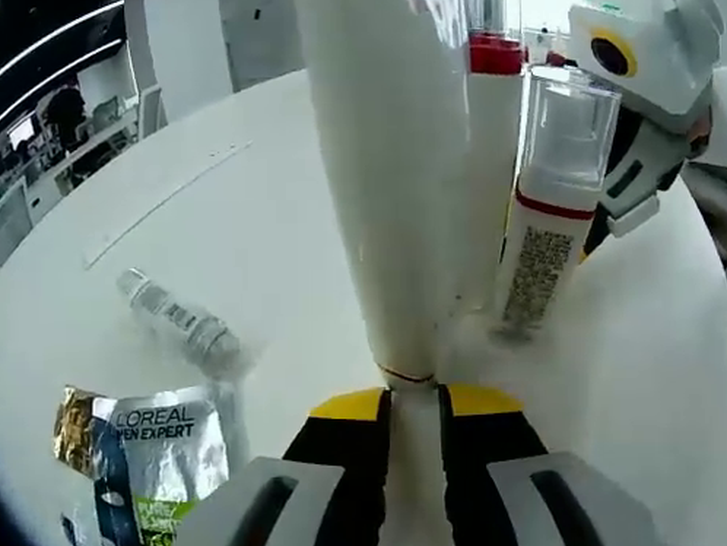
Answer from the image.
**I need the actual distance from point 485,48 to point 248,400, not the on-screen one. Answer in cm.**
About 17.3 cm

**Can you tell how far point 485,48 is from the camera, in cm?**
About 6.6 cm

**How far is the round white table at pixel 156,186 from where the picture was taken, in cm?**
About 36.2 cm

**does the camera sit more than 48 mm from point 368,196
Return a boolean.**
True

